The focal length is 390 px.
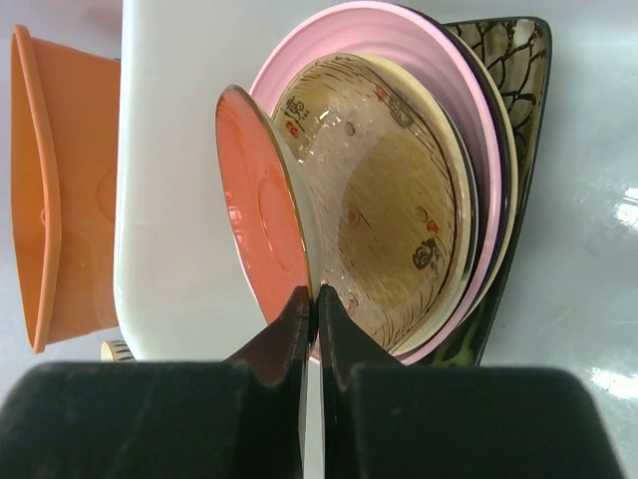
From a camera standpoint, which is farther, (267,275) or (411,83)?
(267,275)

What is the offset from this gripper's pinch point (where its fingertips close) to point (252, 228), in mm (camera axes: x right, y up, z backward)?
(-32, 27, -47)

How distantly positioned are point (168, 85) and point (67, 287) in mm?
262

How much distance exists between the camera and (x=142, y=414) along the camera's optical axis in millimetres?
32

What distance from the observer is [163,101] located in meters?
0.288

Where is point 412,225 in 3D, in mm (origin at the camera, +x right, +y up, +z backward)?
(43, 9, -181)

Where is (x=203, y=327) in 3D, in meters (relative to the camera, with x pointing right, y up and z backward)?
(-0.100, -0.072, -0.338)

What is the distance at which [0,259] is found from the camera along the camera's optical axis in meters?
0.671

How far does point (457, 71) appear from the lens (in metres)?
0.158

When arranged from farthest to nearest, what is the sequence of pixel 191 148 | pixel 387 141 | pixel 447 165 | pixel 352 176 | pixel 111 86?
pixel 111 86, pixel 191 148, pixel 352 176, pixel 387 141, pixel 447 165

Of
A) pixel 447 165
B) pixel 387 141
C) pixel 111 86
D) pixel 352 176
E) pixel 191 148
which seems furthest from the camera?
pixel 111 86

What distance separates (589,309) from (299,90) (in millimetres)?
182

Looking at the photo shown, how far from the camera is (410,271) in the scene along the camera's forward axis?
186 millimetres

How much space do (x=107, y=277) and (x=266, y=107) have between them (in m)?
0.305

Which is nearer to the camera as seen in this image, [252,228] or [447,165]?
[447,165]

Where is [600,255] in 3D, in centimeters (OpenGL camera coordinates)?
(12.9, -0.6, -17.8)

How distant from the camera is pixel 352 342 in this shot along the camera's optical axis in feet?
0.296

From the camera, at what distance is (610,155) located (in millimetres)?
172

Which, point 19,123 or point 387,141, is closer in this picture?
point 387,141

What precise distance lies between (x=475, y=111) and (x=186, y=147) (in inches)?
9.08

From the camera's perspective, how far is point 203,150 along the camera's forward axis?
32.0 cm

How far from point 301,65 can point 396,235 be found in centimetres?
12.0

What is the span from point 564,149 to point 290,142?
5.68 inches

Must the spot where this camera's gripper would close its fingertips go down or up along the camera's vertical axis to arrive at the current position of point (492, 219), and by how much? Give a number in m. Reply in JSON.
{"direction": "up", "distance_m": 0.029}

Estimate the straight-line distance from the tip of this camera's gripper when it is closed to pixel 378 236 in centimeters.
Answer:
6.2

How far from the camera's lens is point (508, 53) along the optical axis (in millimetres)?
179

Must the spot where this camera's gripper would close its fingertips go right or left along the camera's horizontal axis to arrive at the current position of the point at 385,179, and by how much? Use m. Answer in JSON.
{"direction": "right", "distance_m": 0.033}
